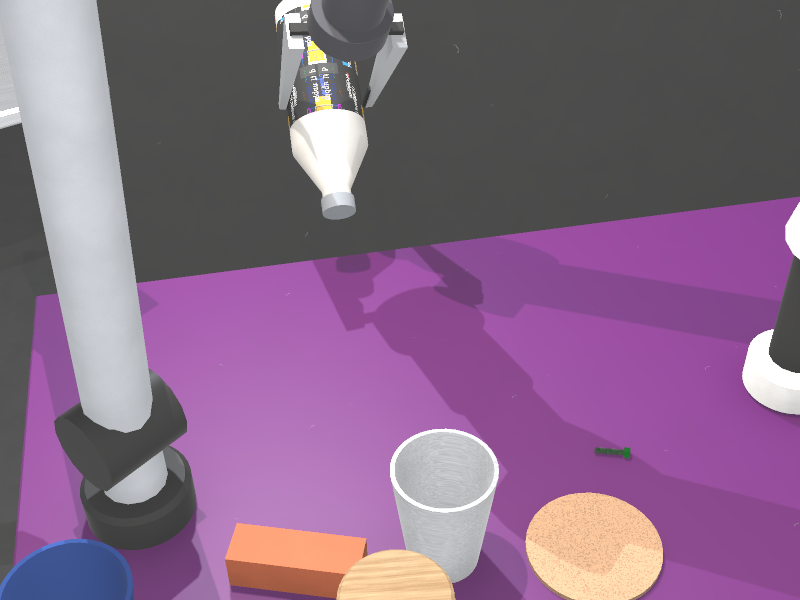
Estimate the distance from the camera to the point at (163, 595).
=> 789 mm
Estimate the distance from the camera to the cup at (445, 484).
=> 803 mm
Estimate the distance from the camera to the coaster at (594, 548).
=> 809 mm
